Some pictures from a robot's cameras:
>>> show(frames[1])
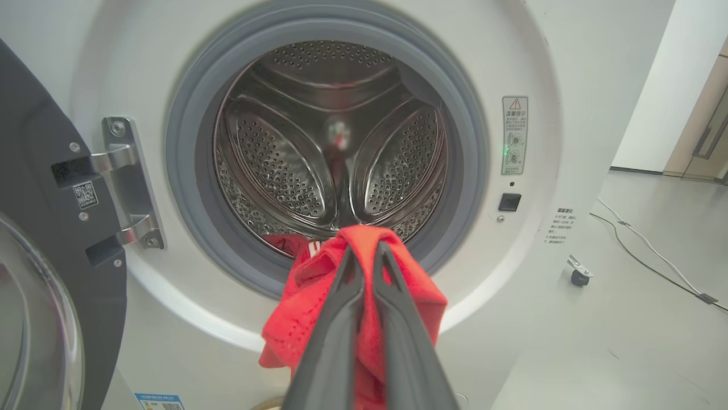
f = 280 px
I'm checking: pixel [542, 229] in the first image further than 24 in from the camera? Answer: no
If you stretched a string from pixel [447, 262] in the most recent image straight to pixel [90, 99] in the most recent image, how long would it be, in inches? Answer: 13.9 in
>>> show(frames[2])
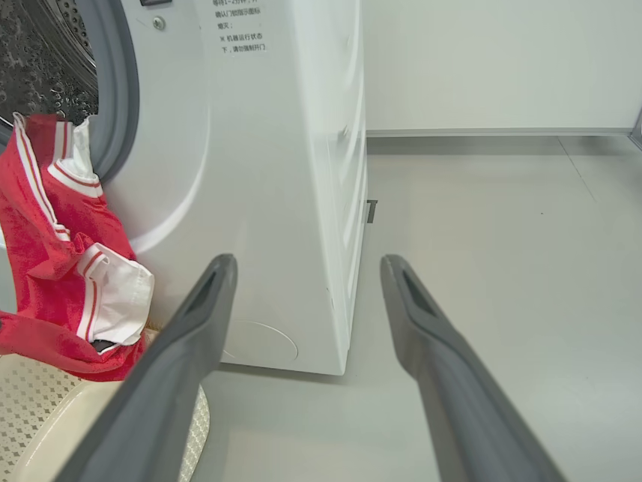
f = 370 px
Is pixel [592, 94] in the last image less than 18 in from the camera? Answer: no
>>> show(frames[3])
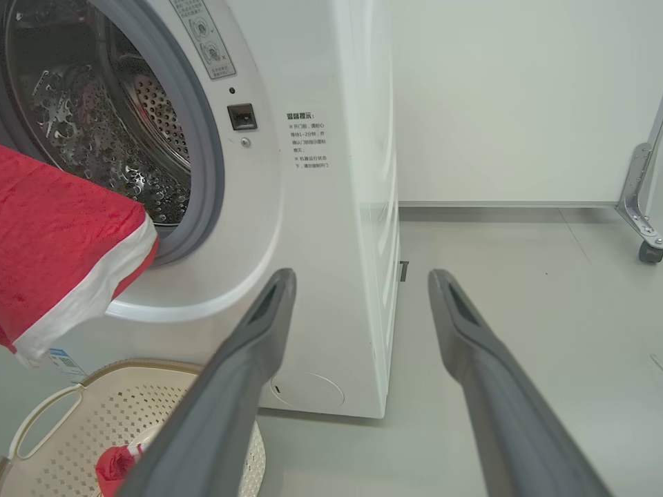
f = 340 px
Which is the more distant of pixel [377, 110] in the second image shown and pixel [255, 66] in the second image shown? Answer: pixel [377, 110] in the second image shown
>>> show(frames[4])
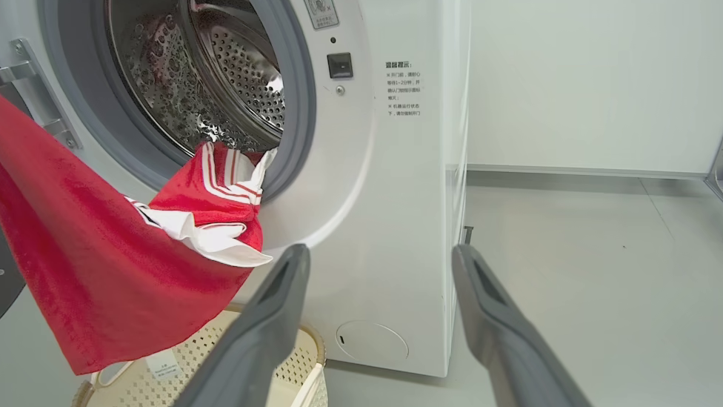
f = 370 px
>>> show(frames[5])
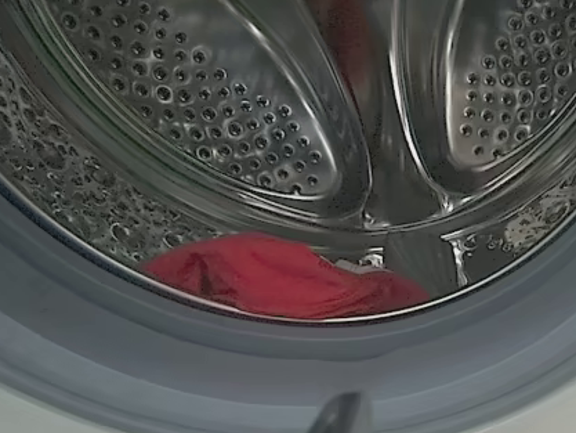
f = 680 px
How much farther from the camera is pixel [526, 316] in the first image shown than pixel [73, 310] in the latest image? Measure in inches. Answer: 2.5 in
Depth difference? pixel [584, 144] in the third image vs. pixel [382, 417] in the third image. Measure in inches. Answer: 9.5 in
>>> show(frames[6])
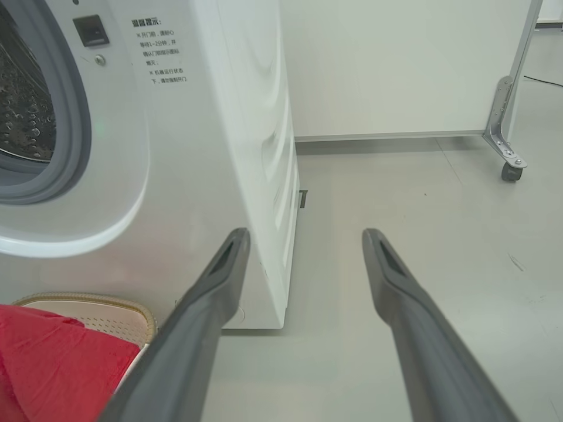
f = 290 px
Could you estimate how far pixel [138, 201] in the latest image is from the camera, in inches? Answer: 10.6 in
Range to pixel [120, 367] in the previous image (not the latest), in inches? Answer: 10.1 in
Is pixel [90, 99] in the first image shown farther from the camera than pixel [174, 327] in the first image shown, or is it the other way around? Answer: pixel [174, 327] in the first image shown
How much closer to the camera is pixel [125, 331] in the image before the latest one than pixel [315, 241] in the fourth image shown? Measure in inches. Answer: 3.6 in
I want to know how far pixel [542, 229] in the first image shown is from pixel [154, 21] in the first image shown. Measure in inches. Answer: 15.0 in
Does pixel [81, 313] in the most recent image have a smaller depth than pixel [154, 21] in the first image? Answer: no
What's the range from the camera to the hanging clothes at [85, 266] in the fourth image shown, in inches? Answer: 9.5 in
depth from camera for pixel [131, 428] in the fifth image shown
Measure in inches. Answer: 10.1 in
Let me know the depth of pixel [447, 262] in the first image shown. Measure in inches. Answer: 12.1 in
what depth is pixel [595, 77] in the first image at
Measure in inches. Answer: 8.9 in
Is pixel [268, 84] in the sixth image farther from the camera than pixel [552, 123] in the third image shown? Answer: no
